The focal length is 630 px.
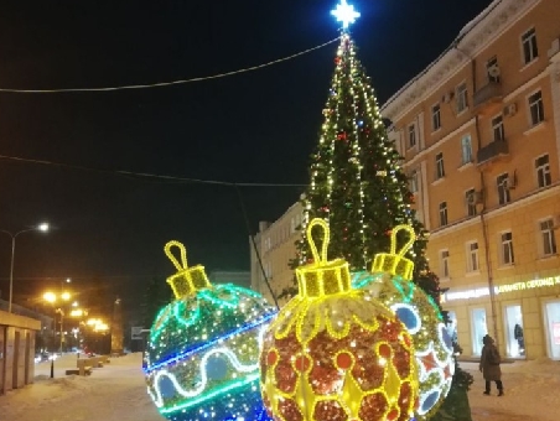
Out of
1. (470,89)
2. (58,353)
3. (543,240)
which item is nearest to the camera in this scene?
(543,240)

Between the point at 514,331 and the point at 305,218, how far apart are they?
59.7 ft

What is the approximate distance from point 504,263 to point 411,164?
10.5 m

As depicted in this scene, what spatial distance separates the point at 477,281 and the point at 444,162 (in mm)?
7323

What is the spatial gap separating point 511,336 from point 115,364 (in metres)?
26.8

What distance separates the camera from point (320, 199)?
13.7 m

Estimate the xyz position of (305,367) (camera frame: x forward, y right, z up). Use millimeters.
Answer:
(5457, 221, -1366)

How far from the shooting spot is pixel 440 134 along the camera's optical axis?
116ft

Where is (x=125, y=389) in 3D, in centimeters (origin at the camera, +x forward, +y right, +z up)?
(2359, -587, -681)

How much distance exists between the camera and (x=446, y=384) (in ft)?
25.2

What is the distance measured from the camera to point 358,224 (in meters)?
13.1

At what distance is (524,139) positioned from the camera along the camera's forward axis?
92.6 ft

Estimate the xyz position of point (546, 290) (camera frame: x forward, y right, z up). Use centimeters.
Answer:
(2597, 1088, -327)

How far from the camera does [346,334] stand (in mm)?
5462

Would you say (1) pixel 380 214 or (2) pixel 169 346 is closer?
(2) pixel 169 346

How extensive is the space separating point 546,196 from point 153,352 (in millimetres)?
23038

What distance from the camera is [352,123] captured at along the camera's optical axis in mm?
13977

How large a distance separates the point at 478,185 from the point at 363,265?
20.7m

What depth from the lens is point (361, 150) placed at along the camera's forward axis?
1379 cm

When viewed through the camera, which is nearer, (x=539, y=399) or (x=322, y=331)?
(x=322, y=331)

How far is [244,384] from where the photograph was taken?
269 inches

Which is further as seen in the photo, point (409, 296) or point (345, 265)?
point (409, 296)

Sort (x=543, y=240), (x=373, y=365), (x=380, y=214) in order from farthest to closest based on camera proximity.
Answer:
(x=543, y=240) > (x=380, y=214) > (x=373, y=365)
